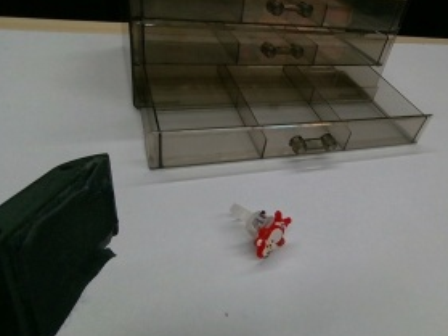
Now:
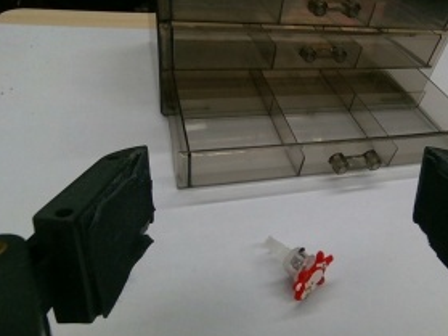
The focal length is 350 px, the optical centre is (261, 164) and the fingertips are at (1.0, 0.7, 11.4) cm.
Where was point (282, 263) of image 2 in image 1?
[245, 225]
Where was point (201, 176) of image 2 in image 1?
[171, 158]
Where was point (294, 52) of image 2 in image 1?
[256, 49]
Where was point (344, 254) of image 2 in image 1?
[303, 222]
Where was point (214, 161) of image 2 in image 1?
[183, 143]
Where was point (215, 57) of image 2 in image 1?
[184, 52]
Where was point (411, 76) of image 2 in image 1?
[364, 73]
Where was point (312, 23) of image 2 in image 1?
[271, 22]
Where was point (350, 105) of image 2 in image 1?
[310, 99]
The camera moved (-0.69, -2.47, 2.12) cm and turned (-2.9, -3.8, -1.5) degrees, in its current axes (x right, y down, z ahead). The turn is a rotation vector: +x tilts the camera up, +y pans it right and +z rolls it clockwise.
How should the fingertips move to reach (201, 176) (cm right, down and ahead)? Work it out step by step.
Match in image 1: (171, 158)
Lens distortion: small
Corrected for the turn = (171, 158) rotated by (2.9, 3.8, 1.5) degrees = (196, 138)
Parallax in y = 138 - 176 = -38 px
Pixels from centre = 138 - 164 = -26 px
Depth = (focal length * move down - pixels from centre * move ahead) / parallax = (350 * (-2.47) - (-26) * 2.12) / (-38) = (-864.5 - (-55.12)) / (-38) = -809.38 / (-38) = 21.3 cm
Right of the camera = (x - centre x) * depth / focal length = (201 - 261) * 21.3 / 350 = -3.7 cm
Down from the camera = (y - centre y) * depth / focal length = (176 - 164) * 21.3 / 350 = 0.7 cm
Offset = (right, down, depth) - fingertips = (-3.7, 0.7, 21.3) - (1.0, 0.7, 11.4) = (-4.7, 0.0, 9.9) cm
Between the fingers? no
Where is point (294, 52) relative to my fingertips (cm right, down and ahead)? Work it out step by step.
Match in image 1: (256, 49)
Lens distortion: small
Corrected for the turn = (256, 49) rotated by (2.9, 3.8, 1.5) degrees = (283, 29)
Parallax in y = 29 - 52 = -23 px
Pixels from centre = 29 - 164 = -135 px
Depth = (focal length * move down - pixels from centre * move ahead) / parallax = (350 * (-2.47) - (-135) * 2.12) / (-23) = (-864.5 - (-286.2)) / (-23) = -578.3 / (-23) = 25.1 cm
Right of the camera = (x - centre x) * depth / focal length = (294 - 261) * 25.1 / 350 = 2.4 cm
Down from the camera = (y - centre y) * depth / focal length = (52 - 164) * 25.1 / 350 = -8.0 cm
Offset = (right, down, depth) - fingertips = (2.4, -8.0, 25.1) - (1.0, 0.7, 11.4) = (1.4, -8.7, 13.7) cm
Between the fingers? no
